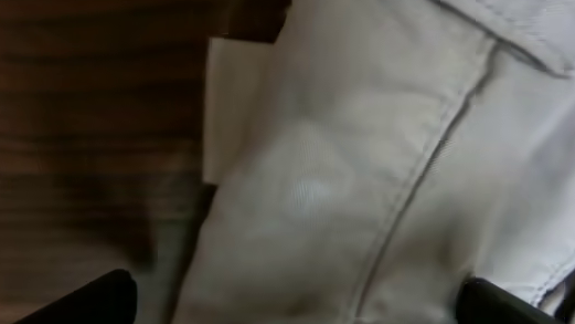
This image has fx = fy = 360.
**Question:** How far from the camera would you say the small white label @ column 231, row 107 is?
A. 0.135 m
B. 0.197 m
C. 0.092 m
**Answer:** C

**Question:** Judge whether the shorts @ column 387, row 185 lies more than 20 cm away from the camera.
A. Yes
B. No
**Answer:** B

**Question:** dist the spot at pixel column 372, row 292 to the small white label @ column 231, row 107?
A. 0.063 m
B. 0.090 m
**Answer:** A

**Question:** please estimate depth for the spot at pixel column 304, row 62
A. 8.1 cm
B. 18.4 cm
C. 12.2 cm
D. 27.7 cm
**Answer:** A

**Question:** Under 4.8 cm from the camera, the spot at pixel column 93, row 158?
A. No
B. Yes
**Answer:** A

